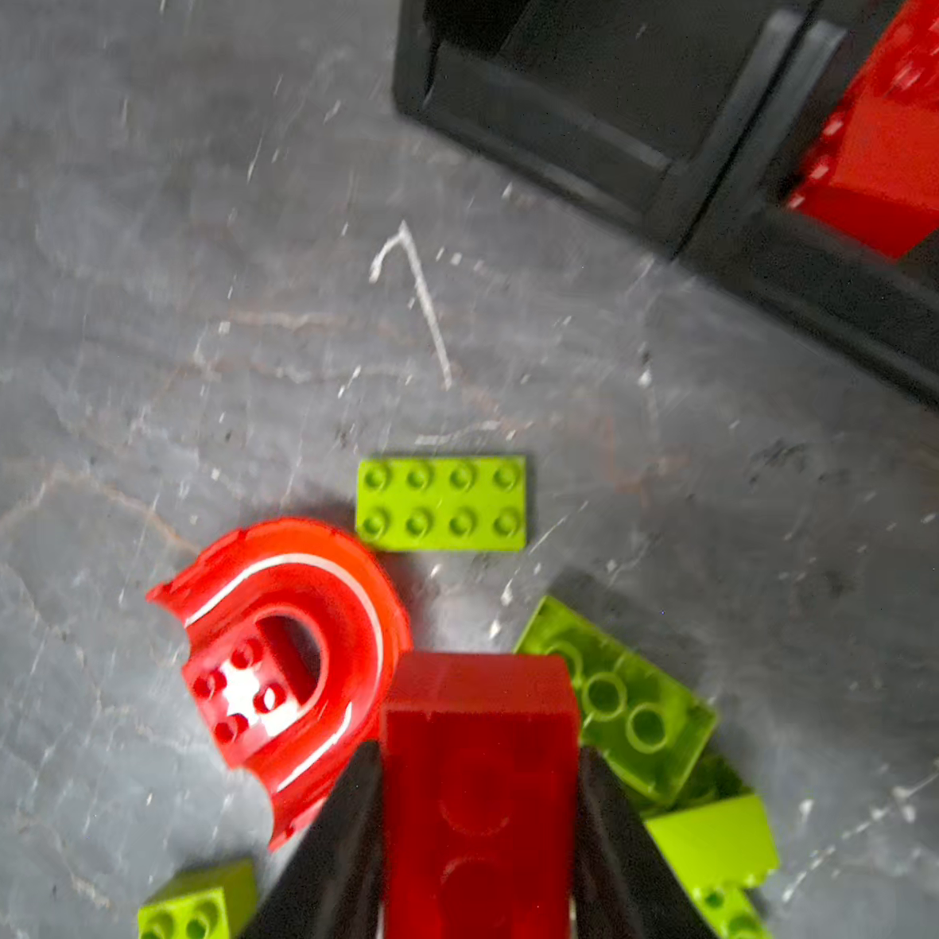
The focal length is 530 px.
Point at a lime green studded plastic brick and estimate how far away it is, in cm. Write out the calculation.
Position in the image: (430, 503)
Endpoints: (356, 503), (525, 503)
Apparent span = 525 - 356 = 169 px
Real span: about 6.4 cm
Depth = focal length * real span / apparent span = 530 * 6.4 / 169 = 20.1 cm
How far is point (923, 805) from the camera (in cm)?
17.7
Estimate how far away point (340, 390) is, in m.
0.22
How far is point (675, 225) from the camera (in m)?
0.17
